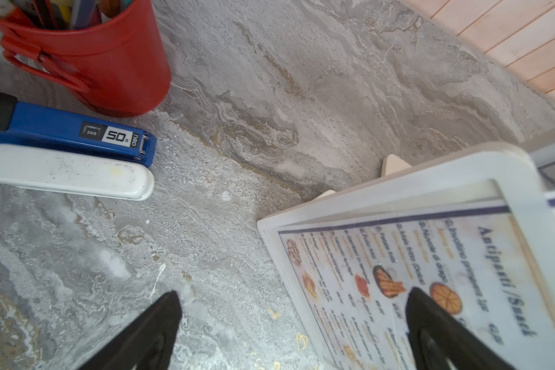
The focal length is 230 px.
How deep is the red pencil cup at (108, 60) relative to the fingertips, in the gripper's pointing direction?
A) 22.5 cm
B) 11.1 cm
B) 11.1 cm

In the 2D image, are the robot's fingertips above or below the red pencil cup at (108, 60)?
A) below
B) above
A) below

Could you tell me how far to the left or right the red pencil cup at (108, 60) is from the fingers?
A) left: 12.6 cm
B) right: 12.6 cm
A) left: 12.6 cm

